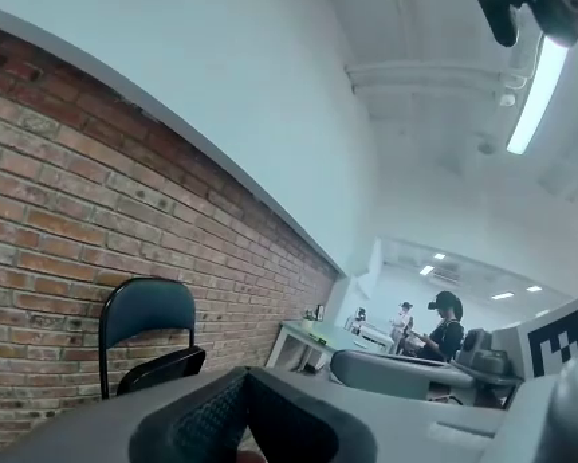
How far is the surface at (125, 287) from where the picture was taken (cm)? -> It's about 44.1 cm away.
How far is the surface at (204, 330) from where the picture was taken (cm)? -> It's about 86.5 cm away.
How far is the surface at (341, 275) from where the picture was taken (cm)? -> It's about 280.0 cm away.
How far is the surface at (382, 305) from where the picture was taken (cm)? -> It's about 519.4 cm away.
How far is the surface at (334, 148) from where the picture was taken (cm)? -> It's about 148.3 cm away.
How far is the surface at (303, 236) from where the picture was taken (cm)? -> It's about 145.6 cm away.
